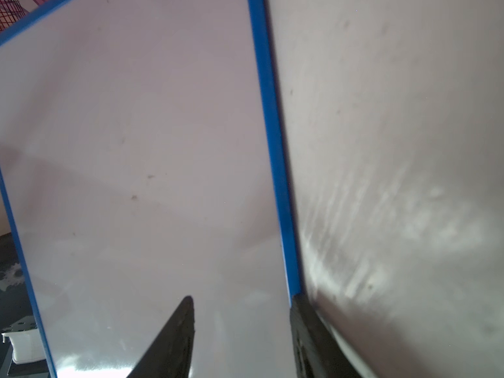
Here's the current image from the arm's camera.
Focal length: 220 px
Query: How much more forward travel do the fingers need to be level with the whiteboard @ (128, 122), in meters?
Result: 0.055 m
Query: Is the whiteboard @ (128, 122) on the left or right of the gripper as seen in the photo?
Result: Left
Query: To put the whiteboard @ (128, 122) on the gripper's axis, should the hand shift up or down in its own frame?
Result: Up
